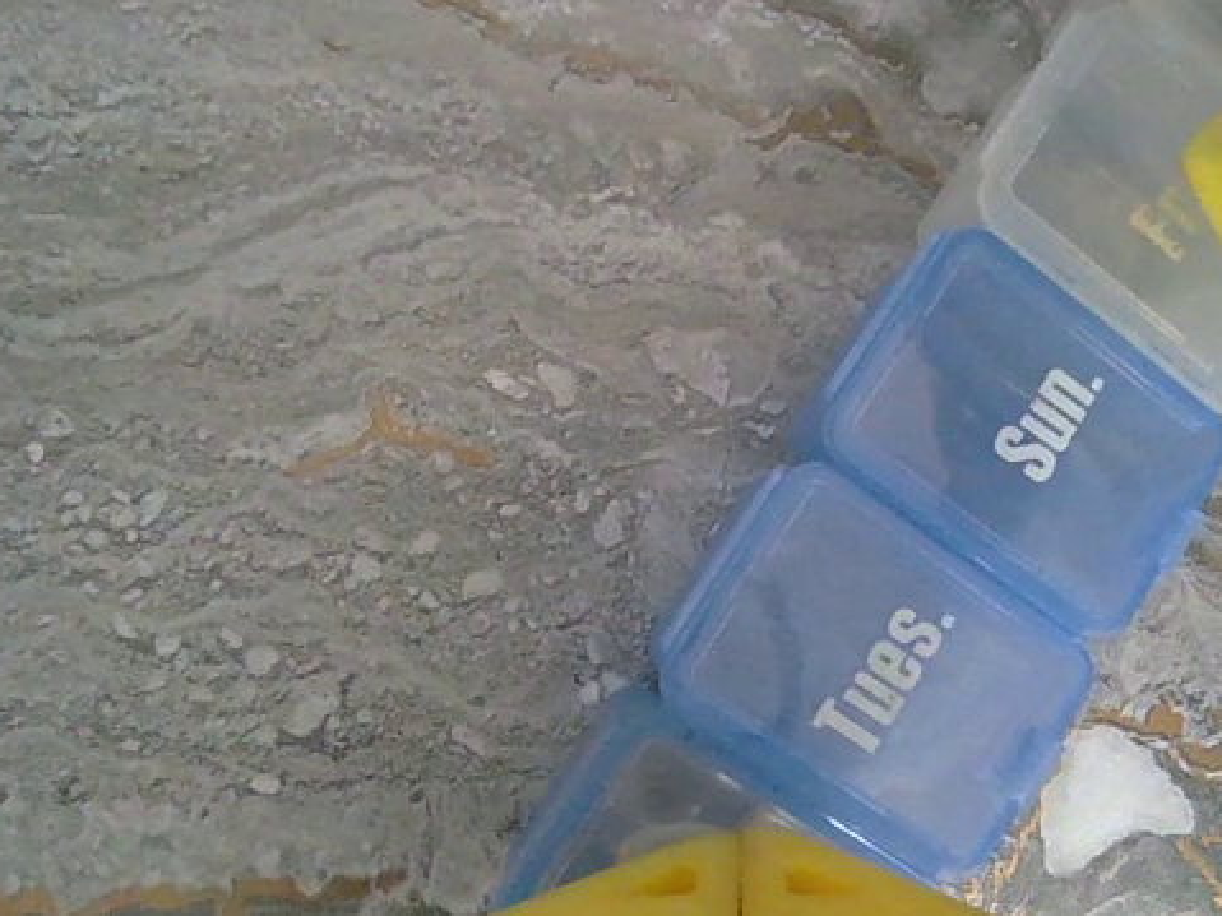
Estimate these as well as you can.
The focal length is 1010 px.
the pill organizer at pixel (986, 406) width, estimated (cm):
2.8
the pill organizer at pixel (986, 406) actual length (cm):
4.0
the pill organizer at pixel (986, 406) camera depth (cm):
9.9
